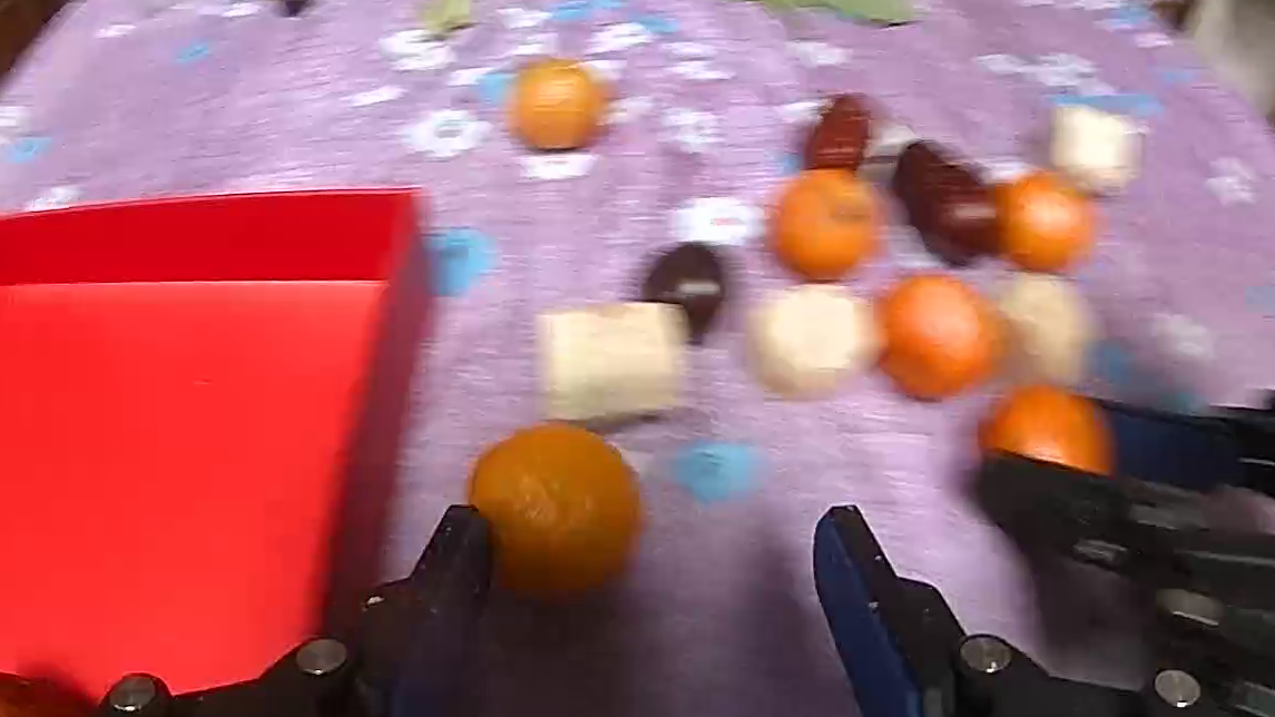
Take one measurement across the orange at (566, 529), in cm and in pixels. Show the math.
Actual size ≈ 3.2 cm
Opposite edges: (530, 428), (587, 588)
Apparent size = sqrt((587 - 530)^2 + (588 - 428)^2) = 170 px
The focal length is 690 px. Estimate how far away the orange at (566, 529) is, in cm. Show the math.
Distance from the camera = focal length * actual size / apparent size = 690 * 3.2 / 170 = 13.0 cm
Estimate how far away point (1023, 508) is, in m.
0.135
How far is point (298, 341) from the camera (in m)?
0.172
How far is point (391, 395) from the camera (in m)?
0.147
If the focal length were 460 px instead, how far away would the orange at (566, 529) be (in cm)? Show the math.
Distance from the camera = focal length * actual size / apparent size = 460 * 3.2 / 170 = 8.7 cm
